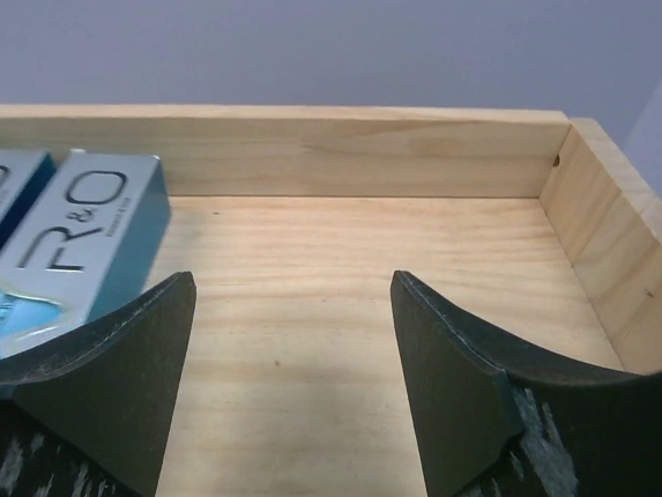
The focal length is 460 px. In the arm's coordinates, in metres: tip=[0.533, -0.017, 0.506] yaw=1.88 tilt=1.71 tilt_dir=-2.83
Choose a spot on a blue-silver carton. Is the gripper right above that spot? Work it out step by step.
Blue-silver carton: pixel (76, 260)
Spot straight below the gripper: (291, 374)
Offset right in the picture: about -0.085 m
Offset up in the picture: about 0.026 m
Picture right, in the arm's axes = (cos(yaw), sin(yaw)) = (cos(1.88), sin(1.88)) = (-0.304, 0.953)
Picture up, in the arm's axes = (-sin(yaw), cos(yaw)) = (-0.953, -0.304)
Move = offset right * picture right + offset up * picture up = -0.085 * (-0.304, 0.953) + 0.026 * (-0.953, -0.304) = (0.001, -0.089) m
Target = tip + move = (0.533, -0.017) + (0.001, -0.089) = (0.534, -0.106) m
Distance to move = sqrt(0.001^2 + (-0.089)^2) = 0.089 m
Lined up (within 0.02 m)? 0.089 >= 0.02, so no
